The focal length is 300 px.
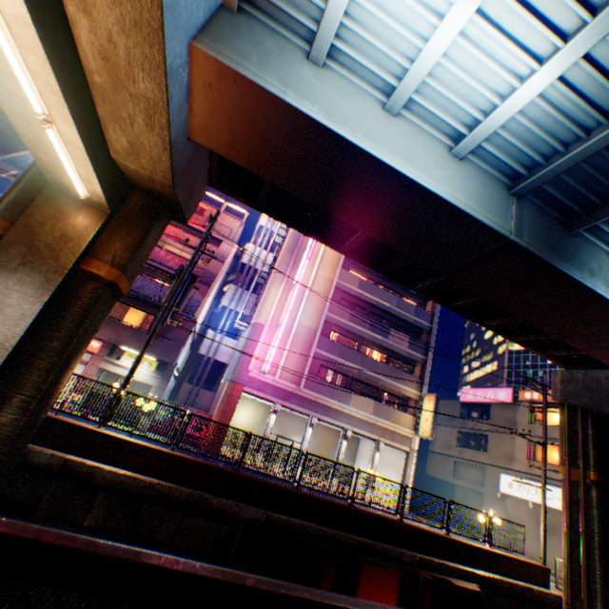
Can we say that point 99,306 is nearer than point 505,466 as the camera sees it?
Yes

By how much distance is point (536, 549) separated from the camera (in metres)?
22.5

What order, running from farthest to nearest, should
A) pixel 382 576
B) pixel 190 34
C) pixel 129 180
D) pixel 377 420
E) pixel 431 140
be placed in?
pixel 377 420
pixel 382 576
pixel 129 180
pixel 431 140
pixel 190 34

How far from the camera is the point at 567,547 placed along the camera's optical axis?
39.1 ft

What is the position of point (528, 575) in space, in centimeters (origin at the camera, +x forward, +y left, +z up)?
(1280, -942, -1138)

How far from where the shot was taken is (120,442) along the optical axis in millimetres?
9180

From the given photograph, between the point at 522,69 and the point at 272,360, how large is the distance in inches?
708

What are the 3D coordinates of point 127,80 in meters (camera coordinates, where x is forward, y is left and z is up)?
(5.05, 2.94, 3.72)

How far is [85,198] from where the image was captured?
25.0ft

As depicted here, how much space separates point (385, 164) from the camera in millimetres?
5906

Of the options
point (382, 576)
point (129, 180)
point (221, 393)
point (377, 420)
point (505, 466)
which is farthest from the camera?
point (505, 466)

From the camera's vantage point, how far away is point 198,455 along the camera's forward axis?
687 inches

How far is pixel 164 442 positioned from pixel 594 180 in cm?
1355

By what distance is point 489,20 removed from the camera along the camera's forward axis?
15.9ft

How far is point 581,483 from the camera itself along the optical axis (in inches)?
486

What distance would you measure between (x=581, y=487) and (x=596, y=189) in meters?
12.3

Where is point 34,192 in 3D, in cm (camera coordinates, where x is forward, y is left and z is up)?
(786, 697, 289)

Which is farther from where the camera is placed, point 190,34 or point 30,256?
point 30,256

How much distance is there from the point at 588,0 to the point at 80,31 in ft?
24.4

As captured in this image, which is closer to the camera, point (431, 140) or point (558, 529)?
point (431, 140)

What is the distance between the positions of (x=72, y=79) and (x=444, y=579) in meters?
17.1

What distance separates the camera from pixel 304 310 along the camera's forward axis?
2403 centimetres

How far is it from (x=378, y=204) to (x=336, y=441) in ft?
91.0
